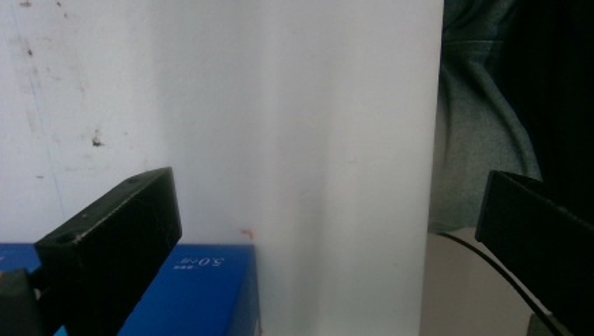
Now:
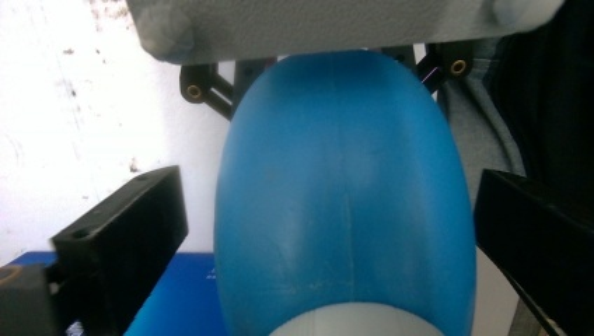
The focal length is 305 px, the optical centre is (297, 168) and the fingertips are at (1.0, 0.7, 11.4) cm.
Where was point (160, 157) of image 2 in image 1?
[127, 129]
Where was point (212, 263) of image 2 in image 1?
[184, 253]
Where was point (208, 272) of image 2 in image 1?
[176, 262]
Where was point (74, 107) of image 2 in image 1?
[31, 68]
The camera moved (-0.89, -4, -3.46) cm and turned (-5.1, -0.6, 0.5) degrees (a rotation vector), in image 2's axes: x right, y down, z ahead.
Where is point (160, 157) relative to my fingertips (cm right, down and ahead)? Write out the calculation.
Same point in image 1: (127, 129)
Lens distortion: small
Without the rotation = (127, 129) rotated by (5.1, 0.6, -0.5) degrees = (128, 103)
Disparity in y = 103 − 157 = -54 px
Pixels from centre = 103 − 168 = -65 px
Depth = (focal length × move down − pixels from centre × move ahead) ÷ disparity = (305 × (-4) − (-65) × (-3.46)) ÷ (-54) = (-1220 − 224.9) ÷ (-54) = -1444.9 ÷ (-54) = 26.8 cm
Right of the camera = (x − centre x) × depth ÷ focal length = (160 − 297) × 26.8 ÷ 305 = -12.0 cm
Down from the camera = (y − centre y) × depth ÷ focal length = (157 − 168) × 26.8 ÷ 305 = -1.0 cm
From the fingertips = (right, down, depth) − fingertips = (-12.0, -1.0, 26.8) − (1.0, 0.7, 11.4) = (-13.0, -1.7, 15.4) cm
Between the fingers? no
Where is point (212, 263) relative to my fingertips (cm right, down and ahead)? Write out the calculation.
Same point in image 1: (184, 253)
Lens distortion: small
Without the rotation = (184, 253) rotated by (5.1, 0.6, -0.5) degrees = (190, 225)
Disparity in y = 225 − 263 = -38 px
Pixels from centre = 225 − 168 = 57 px
Depth = (focal length × move down − pixels from centre × move ahead) ÷ disparity = (305 × (-4) − 57 × (-3.46)) ÷ (-38) = (-1220 − (-197.22)) ÷ (-38) = -1022.78 ÷ (-38) = 26.9 cm
Right of the camera = (x − centre x) × depth ÷ focal length = (212 − 297) × 26.9 ÷ 305 = -7.5 cm
Down from the camera = (y − centre y) × depth ÷ focal length = (263 − 168) × 26.9 ÷ 305 = 8.4 cm
From the fingertips = (right, down, depth) − fingertips = (-7.5, 8.4, 26.9) − (1.0, 0.7, 11.4) = (-8.5, 7.7, 15.5) cm
Between the fingers? no
